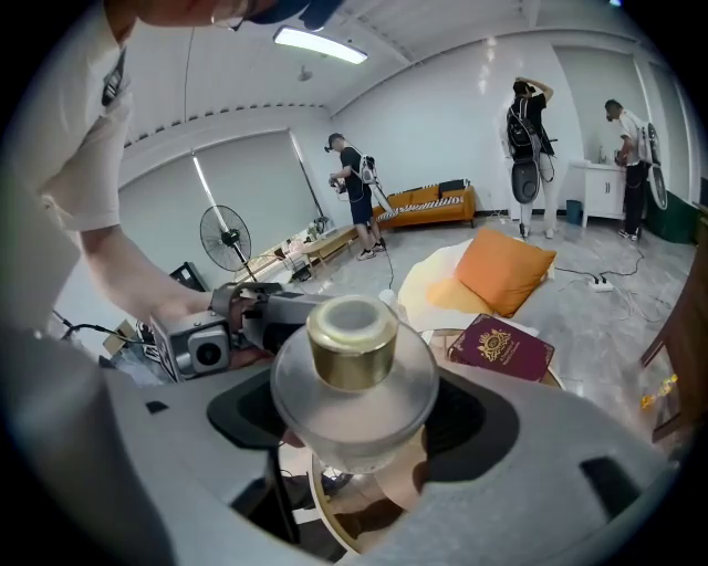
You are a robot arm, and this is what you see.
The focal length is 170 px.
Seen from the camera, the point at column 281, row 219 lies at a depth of 285 centimetres.
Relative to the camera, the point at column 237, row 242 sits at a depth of 180 centimetres.
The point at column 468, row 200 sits 204 centimetres from the camera.
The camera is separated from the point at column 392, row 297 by 36 centimetres.
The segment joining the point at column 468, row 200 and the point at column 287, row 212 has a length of 307 centimetres.
